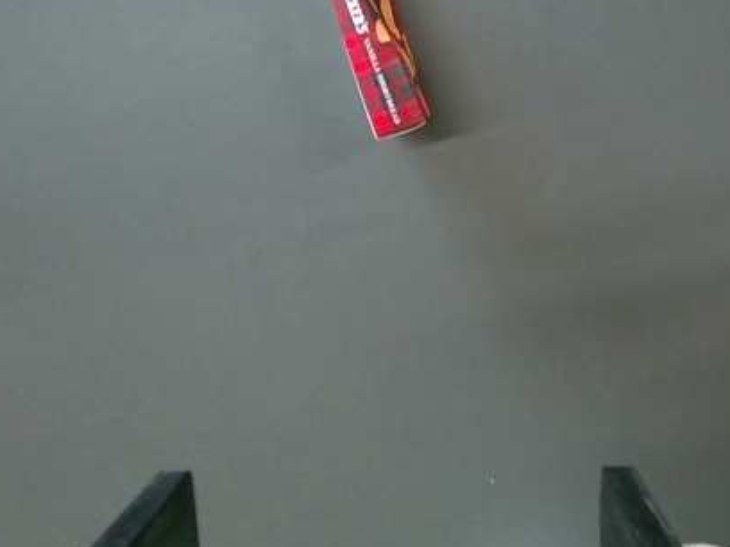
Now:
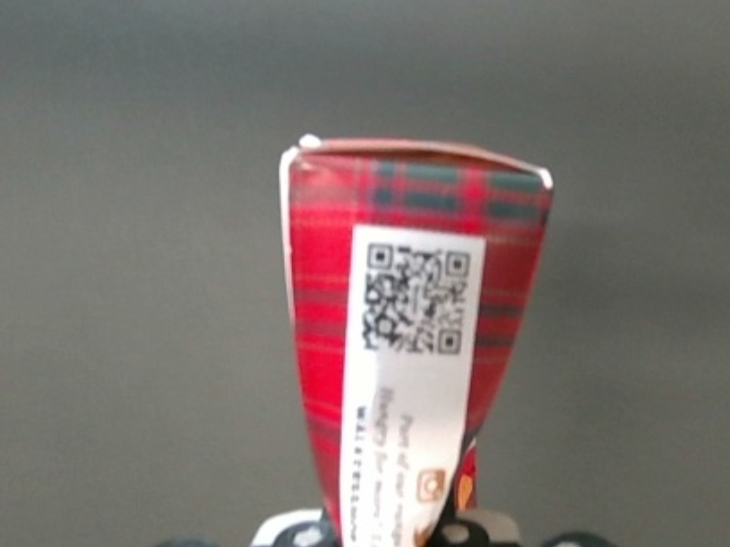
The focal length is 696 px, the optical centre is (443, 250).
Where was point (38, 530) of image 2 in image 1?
[240, 148]
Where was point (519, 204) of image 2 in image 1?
moved
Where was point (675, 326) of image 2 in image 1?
out of view
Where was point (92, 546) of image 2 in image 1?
[276, 149]
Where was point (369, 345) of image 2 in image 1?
moved
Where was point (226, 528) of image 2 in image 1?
[353, 112]
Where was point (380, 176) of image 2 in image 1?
moved
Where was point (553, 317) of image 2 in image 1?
out of view
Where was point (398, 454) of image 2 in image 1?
moved
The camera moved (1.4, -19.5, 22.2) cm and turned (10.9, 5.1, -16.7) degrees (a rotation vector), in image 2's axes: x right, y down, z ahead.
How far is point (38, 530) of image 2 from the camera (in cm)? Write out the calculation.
Match in image 1: (240, 148)
Lens distortion: small
Without the rotation = (240, 148) rotated by (-10.9, -5.1, 16.7) degrees = (195, 215)
Shift in y = 215 - 530 = -315 px
Pixels from centre = 215 - 250 = -35 px
Depth = (focal length · move down - pixels from centre · move ahead) / shift = (696 · (-19.5) - (-35) · 22.2) / (-315) = (-13572 - (-777)) / (-315) = -12795 / (-315) = 40.6 cm
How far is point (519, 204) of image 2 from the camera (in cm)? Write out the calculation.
Match in image 1: it moved, so can't triangulate
Estimated depth ≈ 9.9 cm
